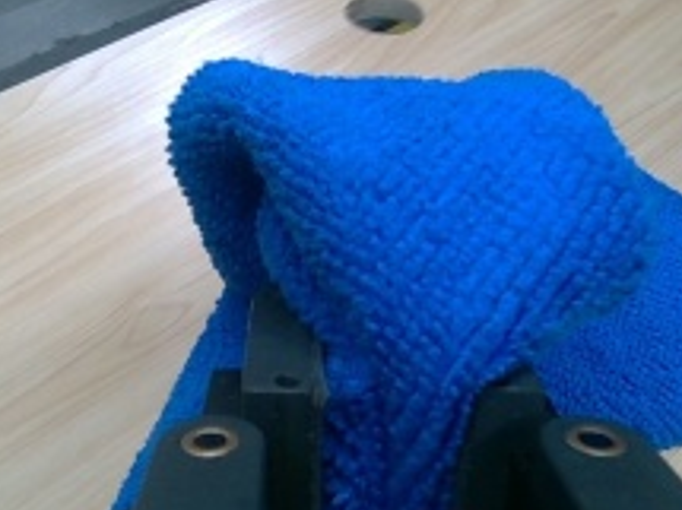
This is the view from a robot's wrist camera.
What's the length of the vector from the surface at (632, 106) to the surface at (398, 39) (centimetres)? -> Taking depth into account, the surface at (632, 106) and the surface at (398, 39) are 14 cm apart.
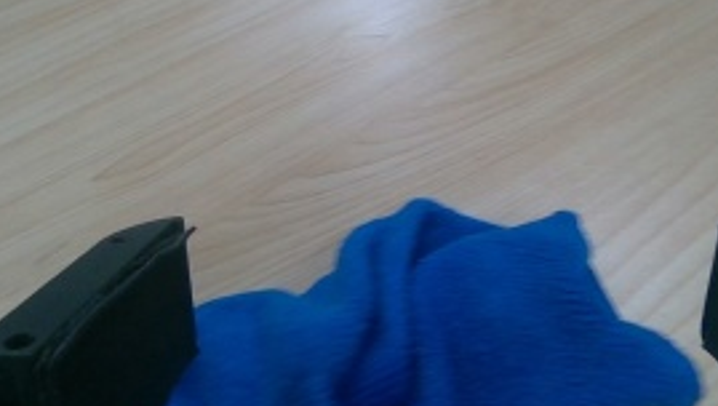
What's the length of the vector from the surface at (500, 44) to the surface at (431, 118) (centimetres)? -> Taking depth into account, the surface at (500, 44) and the surface at (431, 118) are 6 cm apart.
